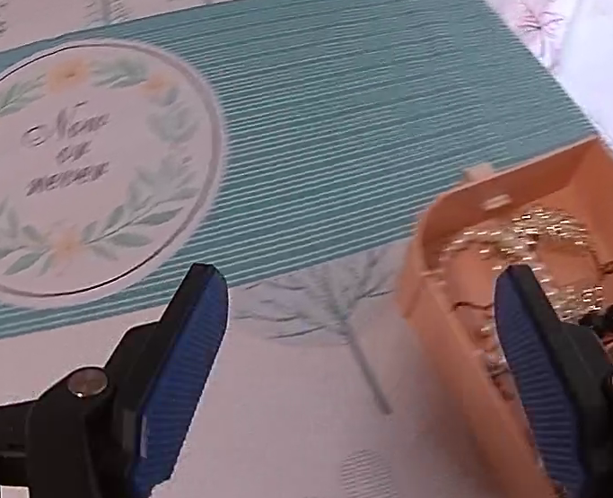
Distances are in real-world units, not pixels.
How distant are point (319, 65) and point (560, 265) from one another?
205 mm

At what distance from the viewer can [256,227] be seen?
0.983ft

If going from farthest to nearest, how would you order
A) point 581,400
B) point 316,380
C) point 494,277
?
point 494,277
point 316,380
point 581,400

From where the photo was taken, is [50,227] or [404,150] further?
[404,150]

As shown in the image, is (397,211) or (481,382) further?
(397,211)

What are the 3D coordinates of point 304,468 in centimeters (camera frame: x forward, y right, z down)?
(23.9, -0.3, 10.2)

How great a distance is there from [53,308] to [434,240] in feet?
0.67

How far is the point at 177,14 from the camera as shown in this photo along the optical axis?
1.262 ft

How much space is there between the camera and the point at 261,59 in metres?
0.36

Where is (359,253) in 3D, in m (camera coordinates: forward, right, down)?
(0.293, 0.028, 0.002)

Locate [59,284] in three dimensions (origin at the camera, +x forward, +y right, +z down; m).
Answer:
(0.278, -0.133, 0.025)

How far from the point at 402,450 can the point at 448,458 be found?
0.071ft

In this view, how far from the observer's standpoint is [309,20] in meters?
0.39

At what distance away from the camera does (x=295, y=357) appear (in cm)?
26.5

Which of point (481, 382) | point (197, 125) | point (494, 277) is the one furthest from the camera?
point (197, 125)

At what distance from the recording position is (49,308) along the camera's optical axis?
0.890 ft

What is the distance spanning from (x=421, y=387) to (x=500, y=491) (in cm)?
6.5

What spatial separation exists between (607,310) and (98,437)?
259mm

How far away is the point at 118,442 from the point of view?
0.238 ft

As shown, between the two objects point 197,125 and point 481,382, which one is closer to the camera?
point 481,382

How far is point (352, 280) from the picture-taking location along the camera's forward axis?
11.25 inches

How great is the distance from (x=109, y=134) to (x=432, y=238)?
205 millimetres

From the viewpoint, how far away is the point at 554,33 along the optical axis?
543 mm
